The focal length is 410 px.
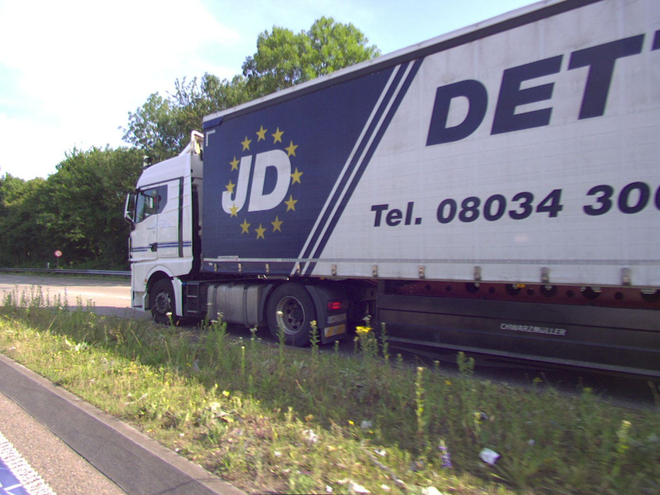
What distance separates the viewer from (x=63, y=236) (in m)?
43.7

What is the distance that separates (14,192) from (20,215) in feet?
27.8

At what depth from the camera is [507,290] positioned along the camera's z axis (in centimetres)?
630

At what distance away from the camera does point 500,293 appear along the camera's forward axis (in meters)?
6.23

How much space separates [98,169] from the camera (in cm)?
3725

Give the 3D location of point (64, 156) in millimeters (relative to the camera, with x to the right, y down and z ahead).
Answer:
(-24450, -8177, 36439)

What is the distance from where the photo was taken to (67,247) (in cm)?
4639

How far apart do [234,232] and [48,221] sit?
44767 millimetres

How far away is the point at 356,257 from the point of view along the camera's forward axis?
5625 millimetres

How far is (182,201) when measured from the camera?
8.04 metres

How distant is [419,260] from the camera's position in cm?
511

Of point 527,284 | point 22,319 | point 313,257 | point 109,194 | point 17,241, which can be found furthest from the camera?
point 17,241

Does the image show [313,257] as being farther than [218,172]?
No

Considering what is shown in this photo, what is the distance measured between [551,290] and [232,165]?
536 cm

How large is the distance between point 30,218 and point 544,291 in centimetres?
6077

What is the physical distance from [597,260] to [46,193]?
5079 centimetres

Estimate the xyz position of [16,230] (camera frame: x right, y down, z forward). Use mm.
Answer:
(-40012, -2119, 50259)

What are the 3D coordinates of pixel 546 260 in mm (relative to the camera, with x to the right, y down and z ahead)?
(2199, 128, 4331)

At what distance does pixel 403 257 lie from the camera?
5237 millimetres

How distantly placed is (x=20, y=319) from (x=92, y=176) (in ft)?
112

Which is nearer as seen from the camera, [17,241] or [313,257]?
[313,257]

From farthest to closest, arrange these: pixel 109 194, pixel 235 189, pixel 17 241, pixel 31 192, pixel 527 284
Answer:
1. pixel 31 192
2. pixel 17 241
3. pixel 109 194
4. pixel 235 189
5. pixel 527 284

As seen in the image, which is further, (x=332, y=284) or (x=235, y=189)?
(x=332, y=284)
